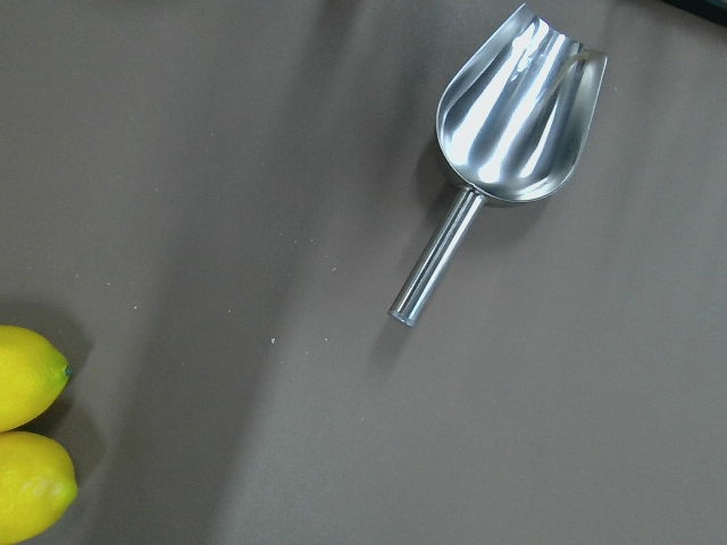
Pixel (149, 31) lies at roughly 36.8 centimetres from the camera.
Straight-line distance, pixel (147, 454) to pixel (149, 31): 29.7 centimetres.
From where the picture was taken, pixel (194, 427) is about 36.7 centimetres away.
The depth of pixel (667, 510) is 37.8 centimetres.
